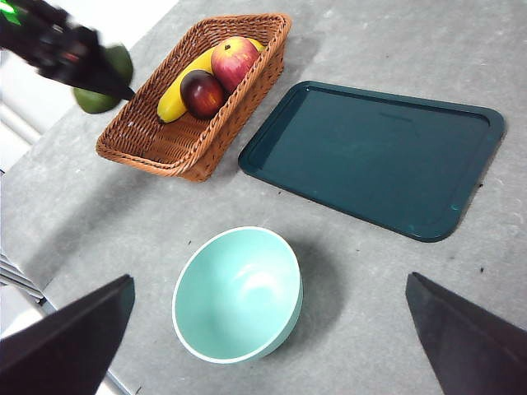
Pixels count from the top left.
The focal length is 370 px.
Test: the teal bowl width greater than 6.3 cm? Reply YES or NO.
YES

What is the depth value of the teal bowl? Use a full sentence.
The range from the camera to the teal bowl is 36.8 cm.

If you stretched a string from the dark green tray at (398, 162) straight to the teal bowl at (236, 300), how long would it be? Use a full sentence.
The vector from the dark green tray at (398, 162) to the teal bowl at (236, 300) has a length of 21.9 cm.

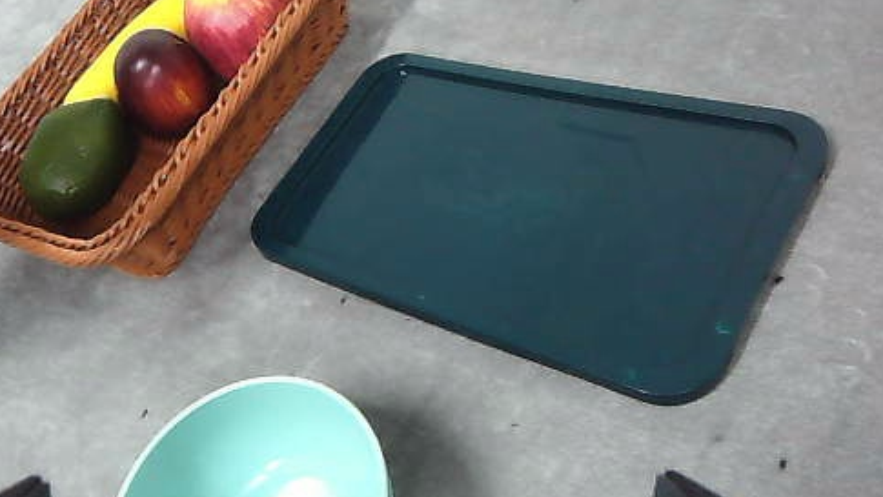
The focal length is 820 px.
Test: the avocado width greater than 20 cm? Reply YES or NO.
NO

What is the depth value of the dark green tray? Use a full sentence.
The range from the camera to the dark green tray is 39.5 cm.

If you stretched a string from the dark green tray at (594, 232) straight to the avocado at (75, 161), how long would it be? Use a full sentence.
The vector from the dark green tray at (594, 232) to the avocado at (75, 161) has a length of 30.9 cm.

